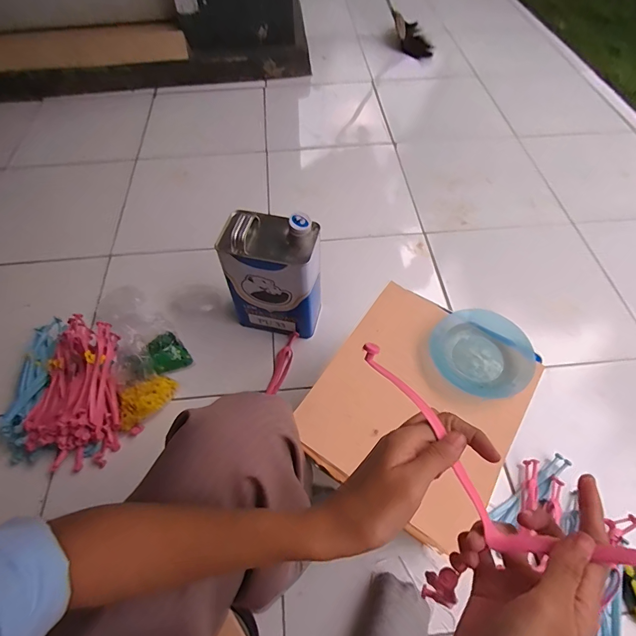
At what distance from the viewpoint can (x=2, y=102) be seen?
3.885 ft

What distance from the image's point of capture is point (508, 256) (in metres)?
0.964

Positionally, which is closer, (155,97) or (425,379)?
(425,379)

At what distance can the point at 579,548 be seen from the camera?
8.98 inches

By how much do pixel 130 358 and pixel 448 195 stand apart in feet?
2.829

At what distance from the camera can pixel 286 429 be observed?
1.074 feet

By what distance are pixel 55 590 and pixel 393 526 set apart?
0.210 metres

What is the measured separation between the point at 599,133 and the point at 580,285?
676 mm

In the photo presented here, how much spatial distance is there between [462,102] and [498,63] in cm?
39.0

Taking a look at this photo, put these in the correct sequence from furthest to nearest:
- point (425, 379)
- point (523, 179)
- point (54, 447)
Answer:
point (523, 179)
point (54, 447)
point (425, 379)

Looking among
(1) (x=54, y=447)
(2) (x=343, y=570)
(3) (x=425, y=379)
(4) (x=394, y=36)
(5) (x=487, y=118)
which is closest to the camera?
(3) (x=425, y=379)

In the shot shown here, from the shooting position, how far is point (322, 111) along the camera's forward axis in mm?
1539

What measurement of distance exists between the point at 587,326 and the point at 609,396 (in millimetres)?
180

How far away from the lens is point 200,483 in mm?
299

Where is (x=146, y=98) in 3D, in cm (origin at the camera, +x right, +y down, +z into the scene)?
(-56.0, -71.7, 126.0)

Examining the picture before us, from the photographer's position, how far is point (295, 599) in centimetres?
56.8

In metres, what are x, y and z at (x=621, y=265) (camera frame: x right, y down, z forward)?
(0.796, -0.139, 1.013)

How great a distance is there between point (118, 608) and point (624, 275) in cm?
125.2

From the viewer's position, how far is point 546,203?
1.011 m

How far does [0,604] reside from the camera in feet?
0.694

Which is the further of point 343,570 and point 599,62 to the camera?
point 599,62

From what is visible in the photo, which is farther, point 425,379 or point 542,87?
point 542,87

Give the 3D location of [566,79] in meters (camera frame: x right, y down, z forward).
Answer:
(0.863, -0.826, 1.337)
